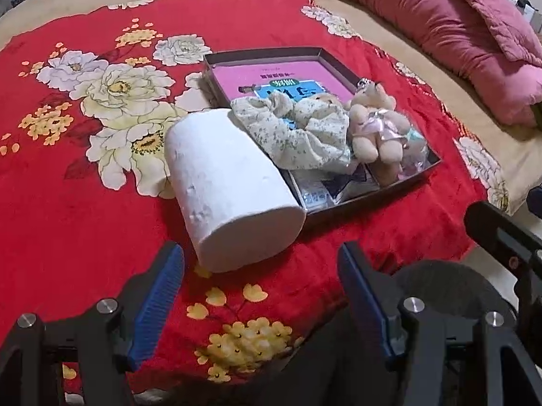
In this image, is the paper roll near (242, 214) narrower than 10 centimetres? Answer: Yes
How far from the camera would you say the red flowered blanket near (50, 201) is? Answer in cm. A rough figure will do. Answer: Around 26 centimetres.
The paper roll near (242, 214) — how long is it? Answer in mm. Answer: 143 millimetres.
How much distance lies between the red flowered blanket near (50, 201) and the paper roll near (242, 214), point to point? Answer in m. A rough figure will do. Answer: approx 0.22 metres
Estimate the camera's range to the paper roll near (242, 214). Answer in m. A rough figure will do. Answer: The paper roll near (242, 214) sits about 0.20 metres away.
